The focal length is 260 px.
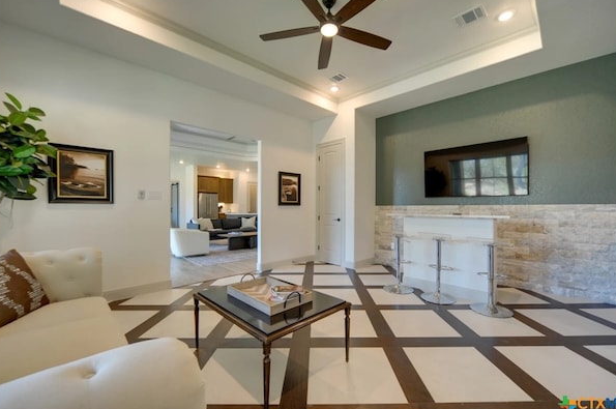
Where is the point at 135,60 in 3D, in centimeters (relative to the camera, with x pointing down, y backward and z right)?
(-178, -327, -213)

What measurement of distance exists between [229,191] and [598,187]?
1063cm

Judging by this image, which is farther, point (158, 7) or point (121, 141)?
point (121, 141)

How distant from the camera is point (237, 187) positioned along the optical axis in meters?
11.3

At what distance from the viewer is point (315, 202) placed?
5447 mm

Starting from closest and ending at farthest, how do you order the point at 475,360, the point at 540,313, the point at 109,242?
the point at 475,360
the point at 540,313
the point at 109,242

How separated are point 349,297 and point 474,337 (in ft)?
4.57

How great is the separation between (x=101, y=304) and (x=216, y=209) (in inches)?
353

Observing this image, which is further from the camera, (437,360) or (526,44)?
(526,44)

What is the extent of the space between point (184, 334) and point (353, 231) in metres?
3.16

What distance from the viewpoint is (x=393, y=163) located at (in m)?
4.93

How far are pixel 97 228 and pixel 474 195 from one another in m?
5.14

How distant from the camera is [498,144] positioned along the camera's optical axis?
3704 mm

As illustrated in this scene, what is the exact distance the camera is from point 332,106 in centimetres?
487

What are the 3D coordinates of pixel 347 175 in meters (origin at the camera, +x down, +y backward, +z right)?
(-0.55, -4.85, 0.76)

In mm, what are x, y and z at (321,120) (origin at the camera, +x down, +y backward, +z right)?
(-1721, -5298, 290)

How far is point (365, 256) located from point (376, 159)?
1.94 metres

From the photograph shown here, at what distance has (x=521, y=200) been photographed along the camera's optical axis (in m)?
3.52

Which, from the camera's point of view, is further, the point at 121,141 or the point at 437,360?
the point at 121,141

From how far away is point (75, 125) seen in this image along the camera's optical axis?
2975mm

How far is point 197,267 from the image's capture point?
15.9 ft

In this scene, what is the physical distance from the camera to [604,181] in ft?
9.76

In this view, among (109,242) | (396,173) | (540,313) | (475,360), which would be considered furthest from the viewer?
(396,173)
